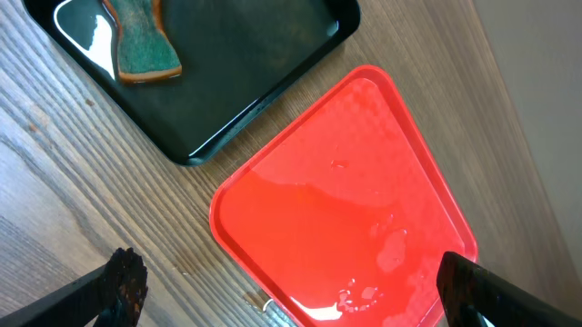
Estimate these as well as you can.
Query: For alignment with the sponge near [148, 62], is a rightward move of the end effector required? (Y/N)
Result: N.
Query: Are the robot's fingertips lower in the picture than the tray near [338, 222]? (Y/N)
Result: Y.
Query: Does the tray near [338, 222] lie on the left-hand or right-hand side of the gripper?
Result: My answer: right.
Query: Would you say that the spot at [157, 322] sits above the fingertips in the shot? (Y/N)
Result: N.
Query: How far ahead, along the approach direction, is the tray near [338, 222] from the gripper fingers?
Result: 24.5 centimetres ahead.
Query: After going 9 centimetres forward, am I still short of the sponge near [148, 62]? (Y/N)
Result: Y.
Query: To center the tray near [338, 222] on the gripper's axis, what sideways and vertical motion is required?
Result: You'd move 6.3 centimetres to the right and 16.8 centimetres down.
